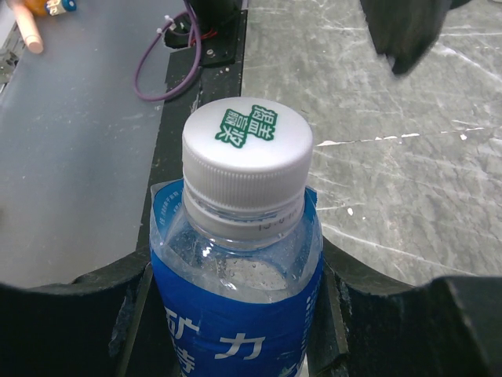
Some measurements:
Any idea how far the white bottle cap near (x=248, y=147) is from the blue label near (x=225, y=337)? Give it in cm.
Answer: 4.8
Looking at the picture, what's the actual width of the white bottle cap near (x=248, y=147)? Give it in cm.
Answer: 2.6
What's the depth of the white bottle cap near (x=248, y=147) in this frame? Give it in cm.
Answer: 6.0
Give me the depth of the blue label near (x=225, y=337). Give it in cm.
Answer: 7.6
